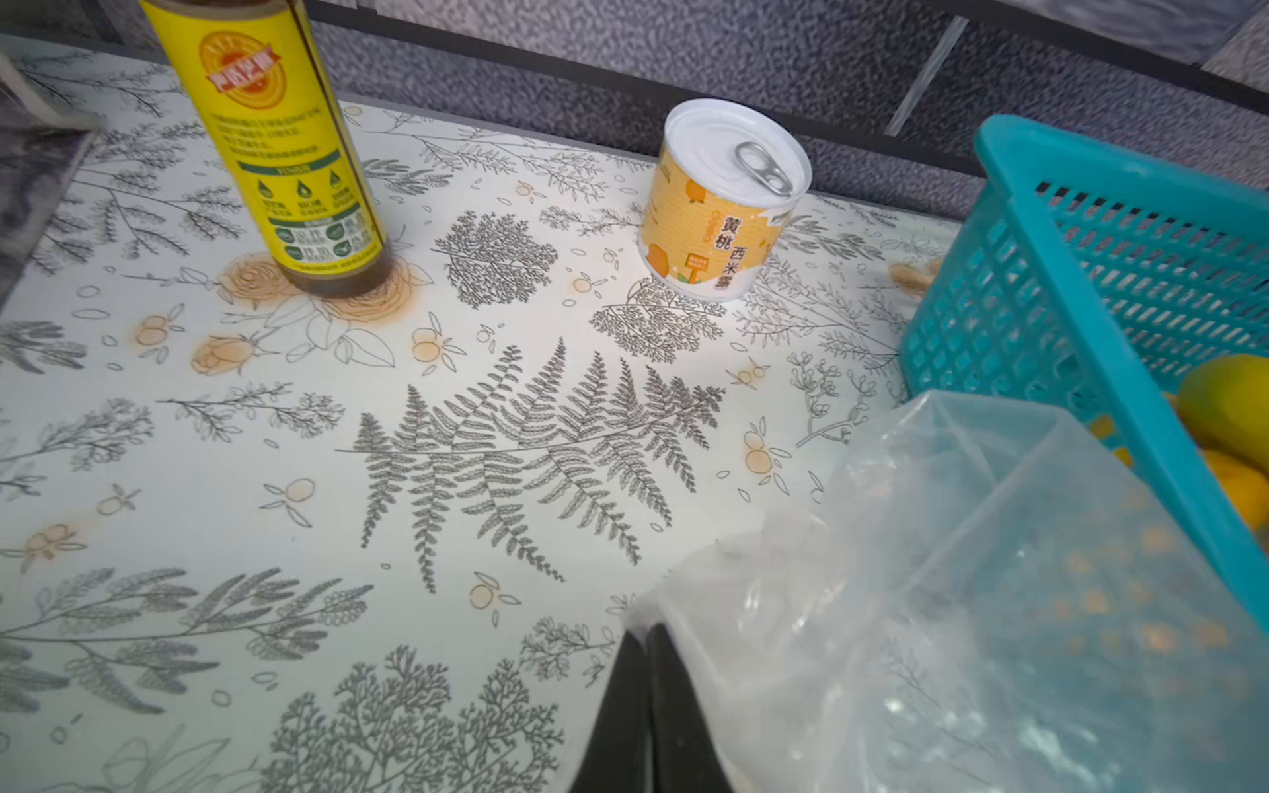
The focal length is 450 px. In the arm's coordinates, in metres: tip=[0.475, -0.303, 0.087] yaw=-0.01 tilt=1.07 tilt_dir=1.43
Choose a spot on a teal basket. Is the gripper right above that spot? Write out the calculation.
Teal basket: pixel (1130, 299)
Where the gripper would land: (641, 645)
Error right in the picture ≈ 0.280 m
Error up in the picture ≈ 0.166 m
Picture right, in the arm's axes = (cos(yaw), sin(yaw)) = (cos(-0.01), sin(-0.01)) = (1.000, -0.010)
Picture up, in the arm's axes = (-sin(yaw), cos(yaw)) = (0.010, 1.000)
Move = error right × picture right + error up × picture up = 0.280 × (1.000, -0.010) + 0.166 × (0.010, 1.000) = (0.282, 0.163) m
New position = tip + move = (0.475, -0.303) + (0.282, 0.163) = (0.757, -0.140) m
Distance to move = √(0.282² + 0.163²) = 0.326 m
Lined up (within 0.02 m)? 0.326 ≥ 0.02, so no
